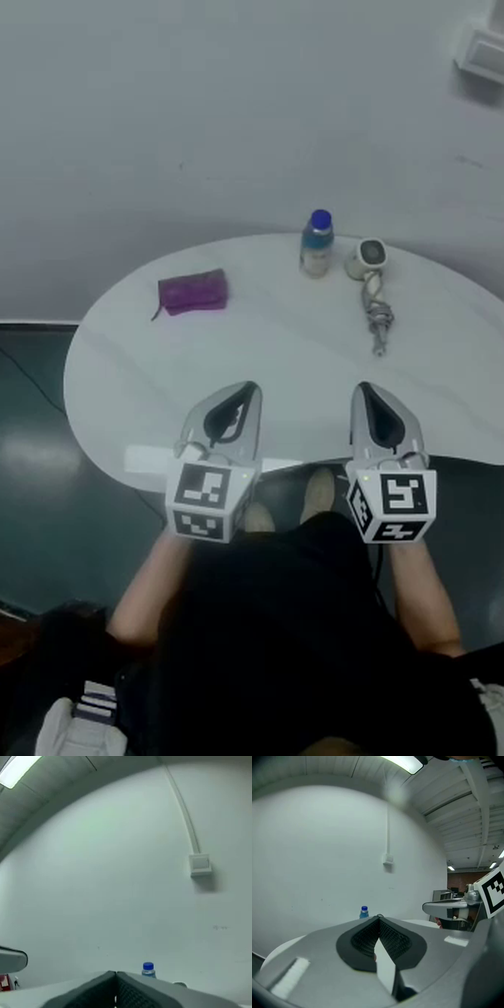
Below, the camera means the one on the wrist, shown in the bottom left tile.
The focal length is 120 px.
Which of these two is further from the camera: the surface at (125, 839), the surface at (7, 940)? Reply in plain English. The surface at (7, 940) is more distant.
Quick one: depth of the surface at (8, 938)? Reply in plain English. That's 105.8cm.
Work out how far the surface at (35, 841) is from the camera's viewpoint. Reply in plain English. It's 120.4cm away.
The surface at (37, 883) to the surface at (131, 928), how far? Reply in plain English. Close to 94.8cm.
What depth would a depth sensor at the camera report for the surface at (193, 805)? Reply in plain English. I'd say 64.5cm.
